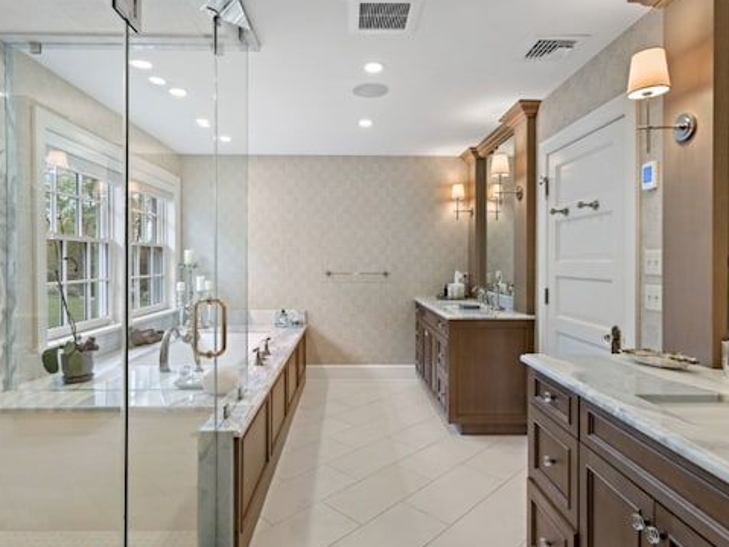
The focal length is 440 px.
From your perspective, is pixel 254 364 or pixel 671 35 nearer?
pixel 671 35

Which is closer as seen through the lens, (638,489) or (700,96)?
(638,489)

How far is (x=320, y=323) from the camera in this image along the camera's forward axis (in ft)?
16.5

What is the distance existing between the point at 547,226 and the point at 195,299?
2512 millimetres

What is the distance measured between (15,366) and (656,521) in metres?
2.31

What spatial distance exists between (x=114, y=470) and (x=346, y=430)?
6.72ft

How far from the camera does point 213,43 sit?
2143 millimetres

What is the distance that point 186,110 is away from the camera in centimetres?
220

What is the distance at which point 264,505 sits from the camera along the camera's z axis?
2426 millimetres

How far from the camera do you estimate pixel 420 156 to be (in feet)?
16.7

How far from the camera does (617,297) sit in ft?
7.98

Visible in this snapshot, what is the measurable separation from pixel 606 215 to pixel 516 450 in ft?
5.76

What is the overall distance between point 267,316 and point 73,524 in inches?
132

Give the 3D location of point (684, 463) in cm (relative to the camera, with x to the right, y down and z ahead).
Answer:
(74, 44, 105)

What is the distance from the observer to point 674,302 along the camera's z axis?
1.93 m

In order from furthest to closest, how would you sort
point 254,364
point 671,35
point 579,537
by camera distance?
1. point 254,364
2. point 671,35
3. point 579,537

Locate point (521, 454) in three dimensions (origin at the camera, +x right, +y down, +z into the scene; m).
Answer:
(1.08, 1.25, 3.14)

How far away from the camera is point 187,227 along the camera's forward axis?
219 cm

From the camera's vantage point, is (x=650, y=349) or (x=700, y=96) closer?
(x=700, y=96)

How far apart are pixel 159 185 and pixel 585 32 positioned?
7.66 ft

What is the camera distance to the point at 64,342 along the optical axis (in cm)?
194

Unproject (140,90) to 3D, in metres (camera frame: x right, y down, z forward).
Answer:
(-0.95, -0.77, 1.80)

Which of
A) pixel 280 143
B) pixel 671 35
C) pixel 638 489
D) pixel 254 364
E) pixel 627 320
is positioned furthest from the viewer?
pixel 280 143
